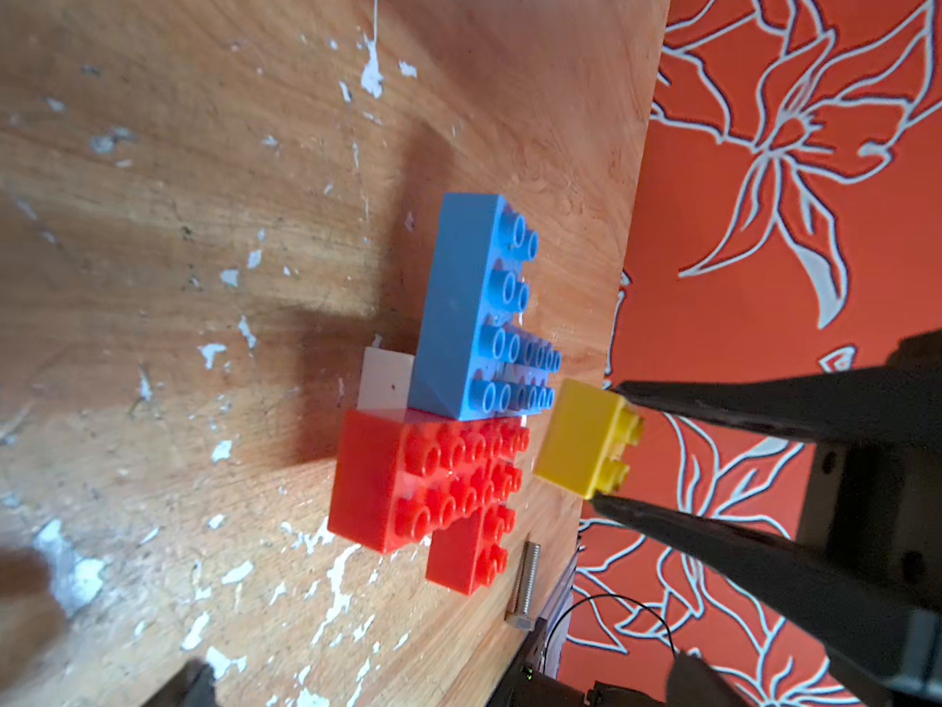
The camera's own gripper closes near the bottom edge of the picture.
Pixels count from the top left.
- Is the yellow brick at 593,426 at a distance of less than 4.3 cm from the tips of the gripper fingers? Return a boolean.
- False
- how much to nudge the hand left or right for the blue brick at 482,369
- Right by 0.7 in.
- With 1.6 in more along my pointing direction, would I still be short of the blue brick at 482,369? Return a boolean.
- True
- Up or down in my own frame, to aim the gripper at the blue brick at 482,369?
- Up.
